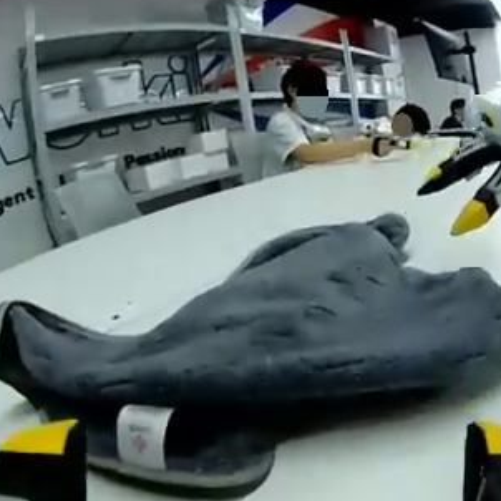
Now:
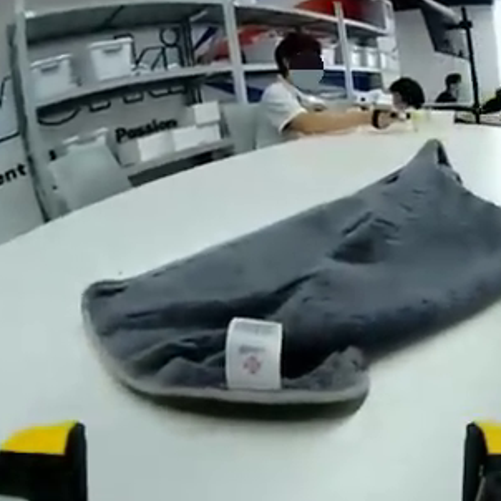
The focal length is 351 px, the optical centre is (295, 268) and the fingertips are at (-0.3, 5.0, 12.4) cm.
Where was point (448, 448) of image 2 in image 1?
[444, 476]
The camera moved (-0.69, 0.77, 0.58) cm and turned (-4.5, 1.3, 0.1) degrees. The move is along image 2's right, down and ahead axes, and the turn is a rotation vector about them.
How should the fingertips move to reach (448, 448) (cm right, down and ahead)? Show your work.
Same point in image 1: (444, 476)
Lens distortion: too large to triangulate
Depth by eye ≈ 15.2 cm
Right of the camera ≈ 8.0 cm
Down from the camera ≈ 9.3 cm
From the fingertips = (right, down, depth) - fingertips = (8.0, 9.3, 15.2) - (-0.3, 5.0, 12.4) = (8.3, 4.3, 2.8) cm
Between the fingers? no
